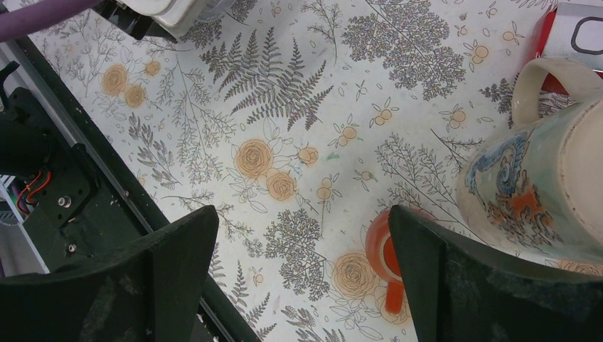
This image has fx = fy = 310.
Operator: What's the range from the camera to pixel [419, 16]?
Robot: Roughly 28.3 cm
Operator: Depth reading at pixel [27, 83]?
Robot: Roughly 41.6 cm
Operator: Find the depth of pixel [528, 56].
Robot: Roughly 23.7 cm
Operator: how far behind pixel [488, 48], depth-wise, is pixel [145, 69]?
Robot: Roughly 9.9 cm
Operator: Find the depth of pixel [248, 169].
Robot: Roughly 31.1 cm
